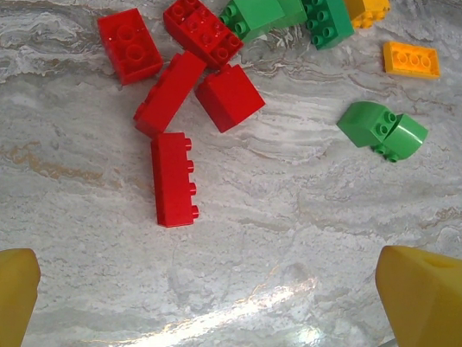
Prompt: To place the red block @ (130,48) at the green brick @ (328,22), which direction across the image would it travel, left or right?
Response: right

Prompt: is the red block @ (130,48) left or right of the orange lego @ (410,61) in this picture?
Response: left

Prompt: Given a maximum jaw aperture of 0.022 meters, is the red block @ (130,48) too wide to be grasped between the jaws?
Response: Yes.

